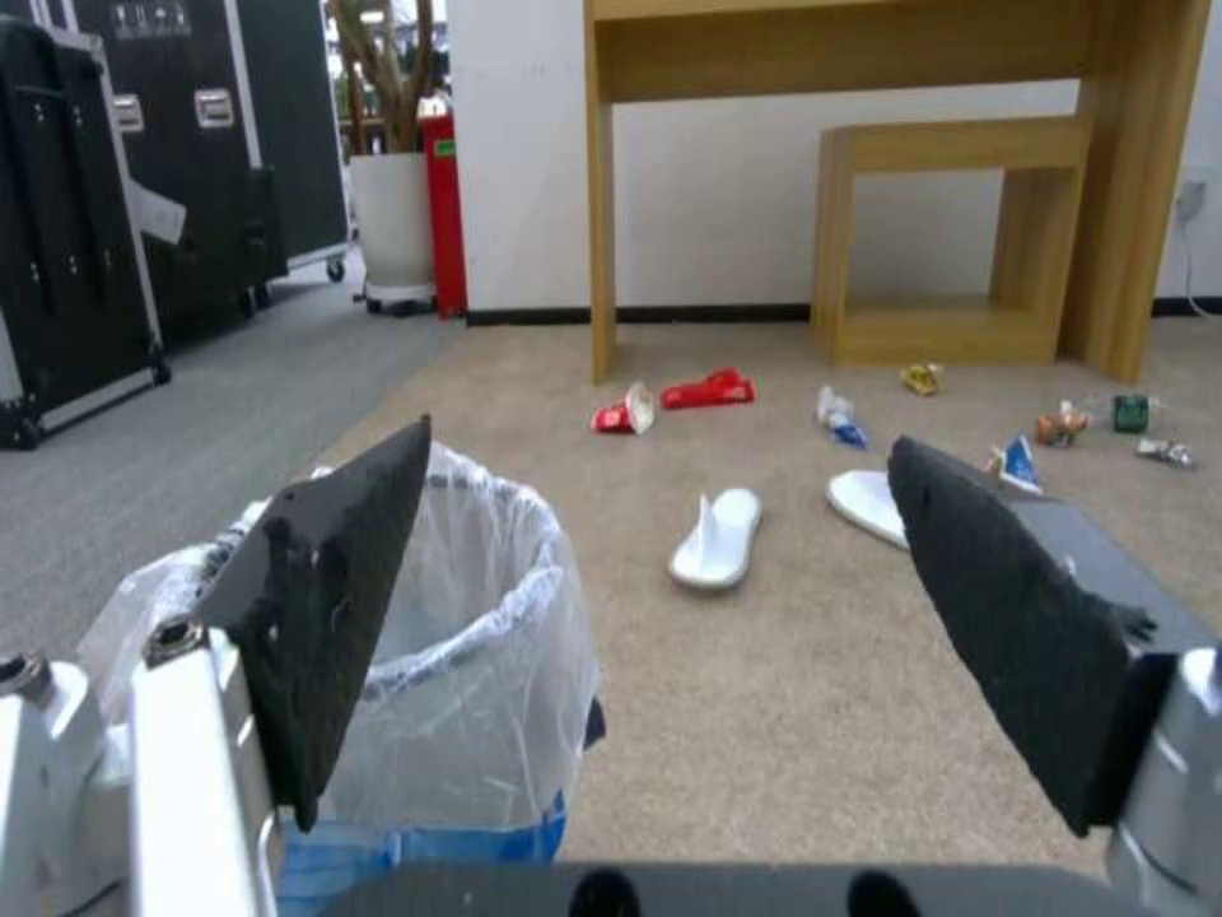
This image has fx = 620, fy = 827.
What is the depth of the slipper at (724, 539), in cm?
89.9
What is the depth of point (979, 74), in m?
1.69
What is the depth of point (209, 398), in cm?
173.3
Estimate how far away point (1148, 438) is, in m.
1.23
